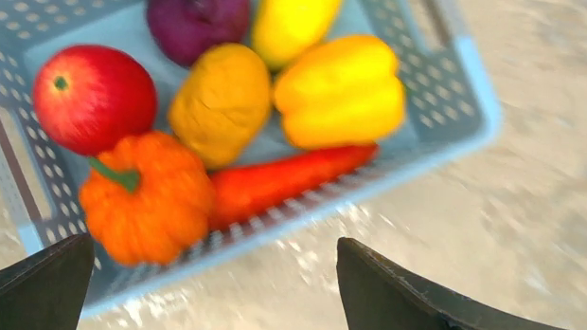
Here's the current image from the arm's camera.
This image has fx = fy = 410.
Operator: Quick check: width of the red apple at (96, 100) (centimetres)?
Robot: 7.6 centimetres or so.
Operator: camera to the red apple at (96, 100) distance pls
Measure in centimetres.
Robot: I'd say 24.8 centimetres.
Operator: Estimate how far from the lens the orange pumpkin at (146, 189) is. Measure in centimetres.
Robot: Depth: 24.0 centimetres.
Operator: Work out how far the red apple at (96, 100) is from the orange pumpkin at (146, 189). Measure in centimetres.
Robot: roughly 6.3 centimetres
